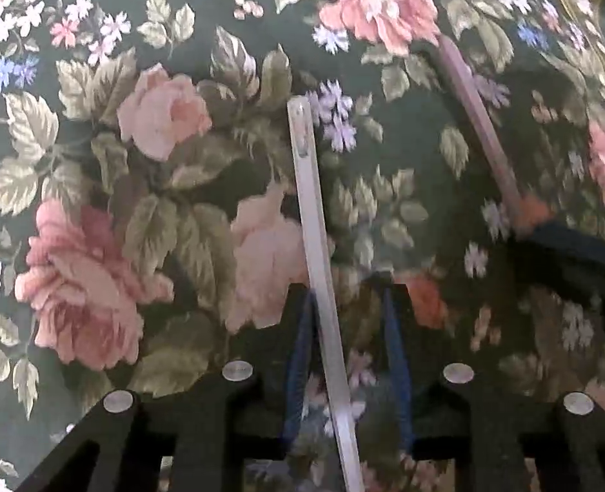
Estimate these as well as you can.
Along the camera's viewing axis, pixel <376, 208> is 13.3 cm out.
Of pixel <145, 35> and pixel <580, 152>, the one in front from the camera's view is pixel <145, 35>.
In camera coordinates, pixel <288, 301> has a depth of 11.2 cm.
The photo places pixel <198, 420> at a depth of 7.0 cm.
